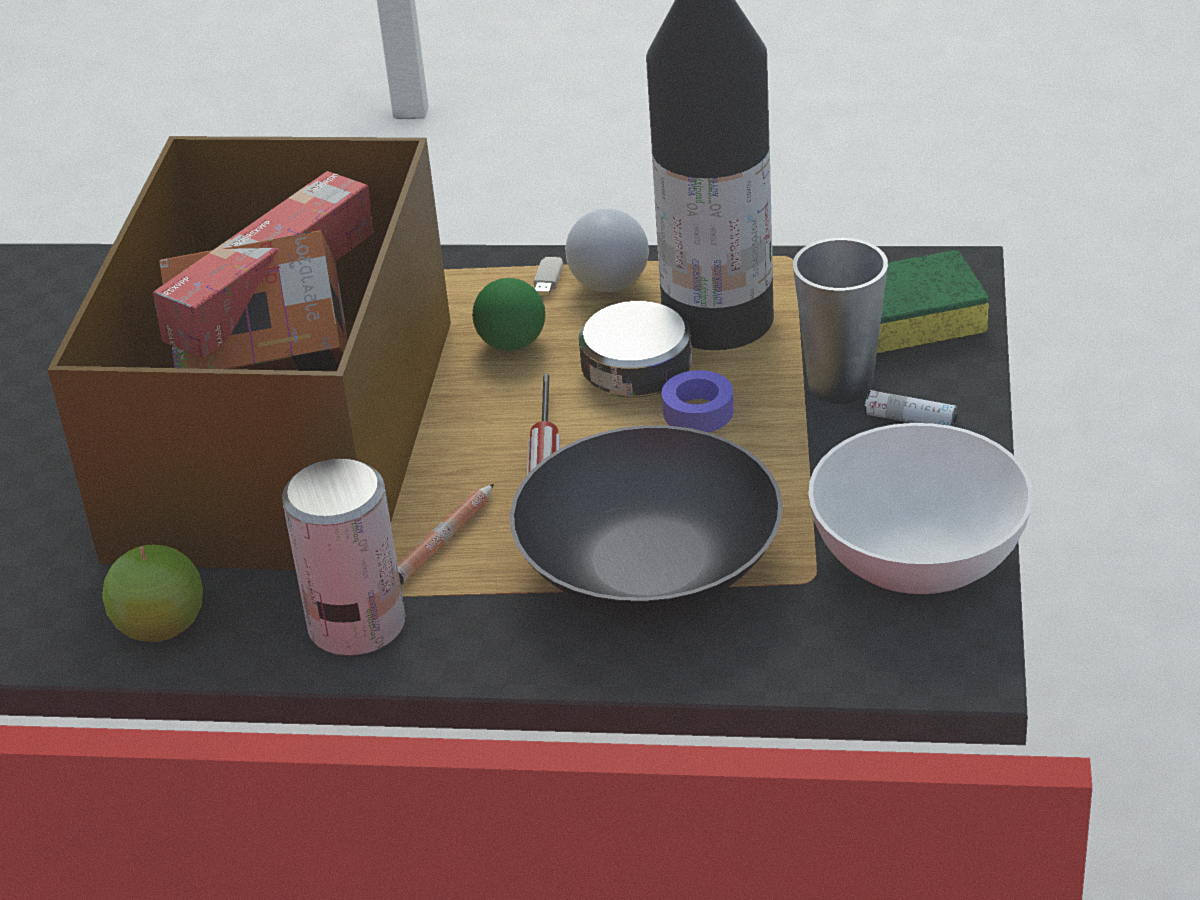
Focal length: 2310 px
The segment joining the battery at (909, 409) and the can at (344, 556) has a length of 45 cm.
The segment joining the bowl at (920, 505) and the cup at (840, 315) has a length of 15 cm.
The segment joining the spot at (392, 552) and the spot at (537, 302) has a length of 33 cm.
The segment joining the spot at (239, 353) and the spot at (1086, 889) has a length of 97 cm.
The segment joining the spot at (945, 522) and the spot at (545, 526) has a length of 28 cm.
